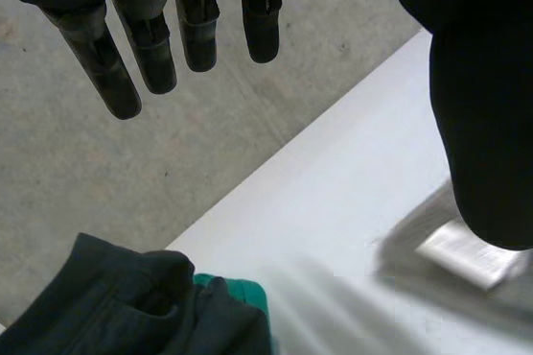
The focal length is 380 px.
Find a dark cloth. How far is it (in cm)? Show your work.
Location: (126, 345)
Endpoints: (5, 332), (268, 332)
Apparent size = 268 − 5 = 263 px
Physical size ≈ 16.1 cm
Depth = focal length × physical size ÷ apparent size = 380 × 16.1 ÷ 263 = 23.3 cm
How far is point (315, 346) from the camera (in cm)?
26.9
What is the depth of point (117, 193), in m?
0.641
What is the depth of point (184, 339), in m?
0.245
